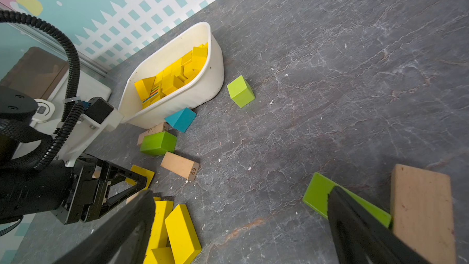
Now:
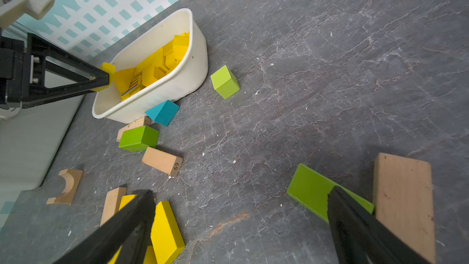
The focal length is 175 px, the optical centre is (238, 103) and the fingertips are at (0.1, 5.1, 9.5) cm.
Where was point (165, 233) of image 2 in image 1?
[183, 235]
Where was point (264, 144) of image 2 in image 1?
[279, 152]
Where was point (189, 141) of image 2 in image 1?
[205, 147]
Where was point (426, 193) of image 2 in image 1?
[446, 206]
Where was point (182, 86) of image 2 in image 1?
[200, 95]
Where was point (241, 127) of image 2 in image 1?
[256, 135]
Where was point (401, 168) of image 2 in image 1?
[419, 180]
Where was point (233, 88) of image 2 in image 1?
[249, 97]
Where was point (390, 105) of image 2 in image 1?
[406, 116]
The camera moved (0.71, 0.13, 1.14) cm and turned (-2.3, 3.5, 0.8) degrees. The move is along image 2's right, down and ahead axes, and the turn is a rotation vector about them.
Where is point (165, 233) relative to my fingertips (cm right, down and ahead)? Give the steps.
Same point in image 1: (183, 235)
Lens distortion: small, but non-square pixels can throw off triangulation
Depth by eye ≈ 21.3 cm
Right of the camera ≈ -8.9 cm
Down from the camera ≈ 14.8 cm
Offset = (right, down, depth) - fingertips = (-8.9, 14.8, 21.3) - (0.1, 5.1, 9.5) = (-9.0, 9.7, 11.8) cm
Between the fingers? no
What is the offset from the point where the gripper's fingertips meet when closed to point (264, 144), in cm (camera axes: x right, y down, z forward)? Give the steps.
Same point in image 1: (279, 152)
Lens distortion: small
Without the rotation = (279, 152) rotated by (2.3, -3.5, -0.8) degrees = (268, 143)
Parallax in x = 268 - 264 = 4 px, too small to triangulate
Depth by eye ≈ 21.7 cm
Right of the camera ≈ 3.2 cm
Down from the camera ≈ 4.7 cm
Offset = (right, down, depth) - fingertips = (3.2, 4.7, 21.7) - (0.1, 5.1, 9.5) = (3.1, -0.4, 12.2) cm
Between the fingers? no
